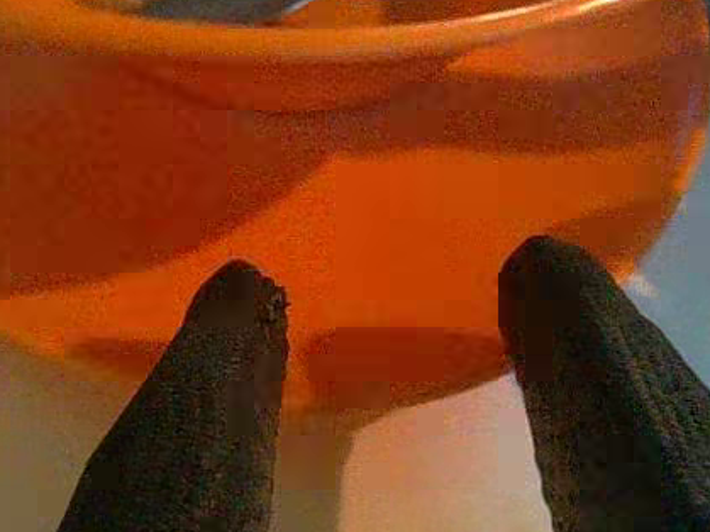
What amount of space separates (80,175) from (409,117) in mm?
73

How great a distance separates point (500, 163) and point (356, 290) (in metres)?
0.048

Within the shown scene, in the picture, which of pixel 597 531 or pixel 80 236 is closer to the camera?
pixel 597 531

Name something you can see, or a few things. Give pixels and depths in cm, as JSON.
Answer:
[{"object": "orange bowl", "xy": [270, 161], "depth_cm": 15.0}]

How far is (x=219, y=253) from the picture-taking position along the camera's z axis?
0.135 m

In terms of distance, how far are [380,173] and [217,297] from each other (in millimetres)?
70

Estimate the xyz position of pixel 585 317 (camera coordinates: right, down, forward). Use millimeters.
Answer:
(26, 6, 78)

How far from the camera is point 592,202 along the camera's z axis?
146 mm

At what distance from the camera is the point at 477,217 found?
0.474ft

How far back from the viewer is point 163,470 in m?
0.063

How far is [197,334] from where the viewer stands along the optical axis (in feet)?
0.262

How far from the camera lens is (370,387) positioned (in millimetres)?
115

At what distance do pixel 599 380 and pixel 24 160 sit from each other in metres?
0.119

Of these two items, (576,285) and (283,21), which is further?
(283,21)

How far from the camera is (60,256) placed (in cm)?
12.6

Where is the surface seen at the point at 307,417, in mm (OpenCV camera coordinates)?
(-8, 25, 115)

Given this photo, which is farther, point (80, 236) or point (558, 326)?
point (80, 236)

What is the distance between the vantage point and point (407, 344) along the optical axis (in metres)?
0.121
